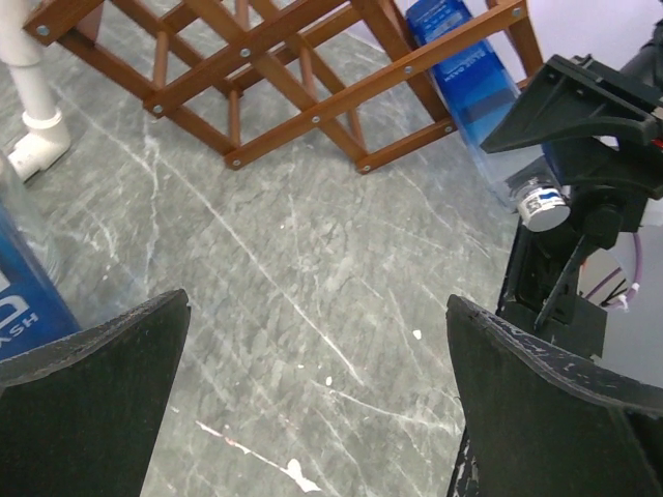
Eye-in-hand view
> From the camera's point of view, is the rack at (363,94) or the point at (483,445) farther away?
The rack at (363,94)
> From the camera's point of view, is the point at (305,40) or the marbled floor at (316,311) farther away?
The point at (305,40)
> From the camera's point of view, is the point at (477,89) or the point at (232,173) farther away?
The point at (232,173)
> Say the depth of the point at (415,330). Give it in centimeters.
Approximately 45.8 centimetres
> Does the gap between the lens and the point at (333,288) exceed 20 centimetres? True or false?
True
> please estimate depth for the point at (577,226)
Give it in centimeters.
Approximately 47.6 centimetres
